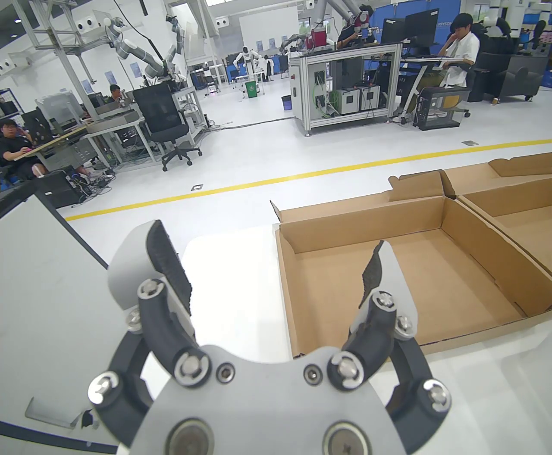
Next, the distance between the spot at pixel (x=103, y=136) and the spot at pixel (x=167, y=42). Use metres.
2.25
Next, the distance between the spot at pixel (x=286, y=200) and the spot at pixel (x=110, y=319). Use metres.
1.54
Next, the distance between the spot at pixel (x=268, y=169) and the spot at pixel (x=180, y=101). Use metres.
2.13
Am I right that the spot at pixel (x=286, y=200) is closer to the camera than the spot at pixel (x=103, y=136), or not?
yes
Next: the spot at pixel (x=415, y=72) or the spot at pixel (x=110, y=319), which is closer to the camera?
spot at pixel (x=110, y=319)
